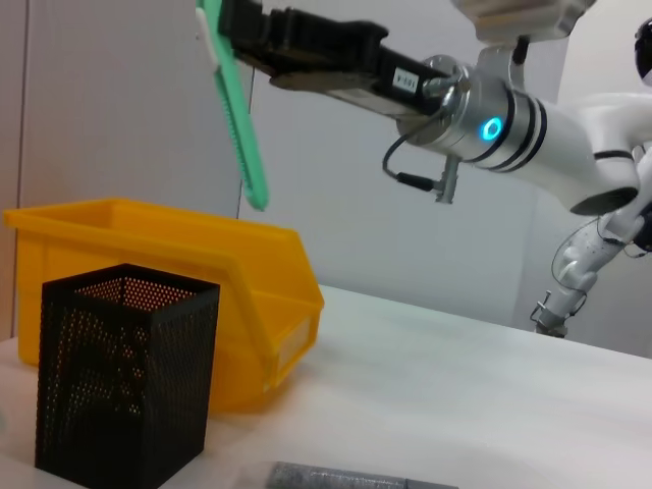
Query: Say how far the holder at pixel (121, 377) is from the point at (44, 35).
A: 20.5 cm
B: 51.7 cm
C: 32.5 cm
Result: C
Query: Given the point at (212, 267) and the point at (69, 387), return the one closer to the camera.
A: the point at (69, 387)
B: the point at (212, 267)
Result: A
Query: Which is farther out, the point at (507, 469) or the holder at pixel (121, 377)?
A: the point at (507, 469)
B: the holder at pixel (121, 377)
Result: A
